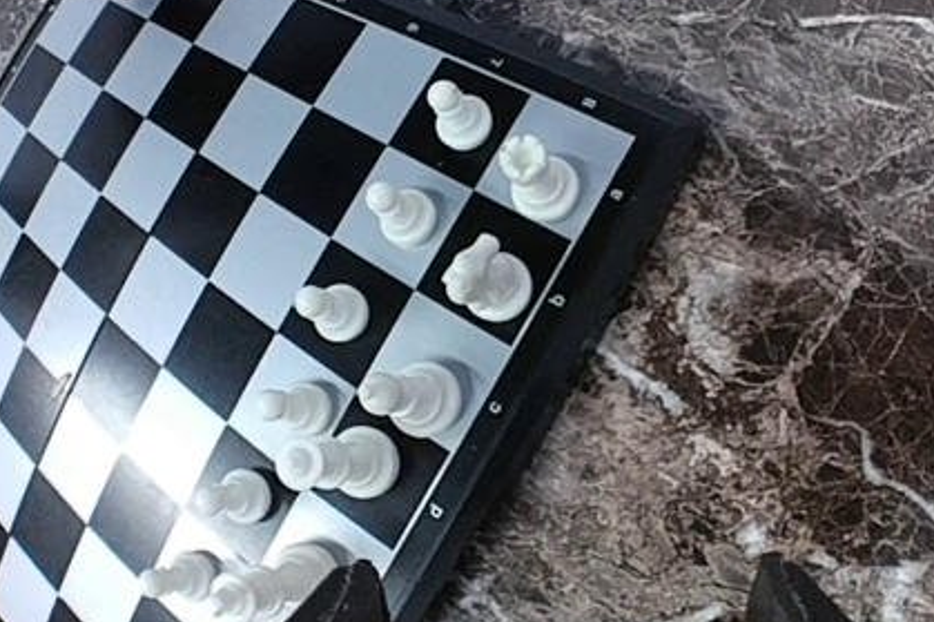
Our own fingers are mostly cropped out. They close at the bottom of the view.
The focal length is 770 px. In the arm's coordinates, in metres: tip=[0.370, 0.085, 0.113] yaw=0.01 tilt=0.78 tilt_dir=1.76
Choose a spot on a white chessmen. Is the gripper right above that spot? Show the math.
White chessmen: at (487, 282)
Where the gripper would land: (636, 533)
Error right in the image ≈ -0.030 m
Error up in the image ≈ 0.061 m
Image right, in the arm's axes = (cos(yaw), sin(yaw)) = (cos(0.01), sin(0.01)) = (1.000, 0.010)
Image up, in the arm's axes = (-sin(yaw), cos(yaw)) = (-0.010, 1.000)
Move = error right × image right + error up × image up = -0.030 × (1.000, 0.010) + 0.061 × (-0.010, 1.000) = (-0.031, 0.061) m
Target = tip + move = (0.370, 0.085) + (-0.031, 0.061) = (0.339, 0.146) m
Length of the move = √((-0.031)² + 0.061²) = 0.068 m
Lined up (within 0.02 m)? 0.068 ≥ 0.02, so no
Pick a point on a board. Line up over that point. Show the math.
Board: at (179, 143)
Where the gripper would land: (636, 533)
Error right in the image ≈ -0.148 m
Error up in the image ≈ 0.118 m
Image right, in the arm's axes = (cos(yaw), sin(yaw)) = (cos(0.01), sin(0.01)) = (1.000, 0.010)
Image up, in the arm's axes = (-sin(yaw), cos(yaw)) = (-0.010, 1.000)
Move = error right × image right + error up × image up = -0.148 × (1.000, 0.010) + 0.118 × (-0.010, 1.000) = (-0.149, 0.117) m
Target = tip + move = (0.370, 0.085) + (-0.149, 0.117) = (0.221, 0.202) m
Length of the move = √((-0.149)² + 0.117²) = 0.189 m
Already lined up (within 0.02 m)? 0.189 ≥ 0.02, so no
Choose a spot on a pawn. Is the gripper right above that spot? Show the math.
Pawn: at (462, 117)
Where the gripper would land: (636, 533)
Error right in the image ≈ -0.041 m
Error up in the image ≈ 0.109 m
Image right, in the arm's axes = (cos(yaw), sin(yaw)) = (cos(0.01), sin(0.01)) = (1.000, 0.010)
Image up, in the arm's axes = (-sin(yaw), cos(yaw)) = (-0.010, 1.000)
Move = error right × image right + error up × image up = -0.041 × (1.000, 0.010) + 0.109 × (-0.010, 1.000) = (-0.042, 0.109) m
Target = tip + move = (0.370, 0.085) + (-0.042, 0.109) = (0.328, 0.194) m
Length of the move = √((-0.042)² + 0.109²) = 0.117 m
Lined up (within 0.02 m)? 0.117 ≥ 0.02, so no
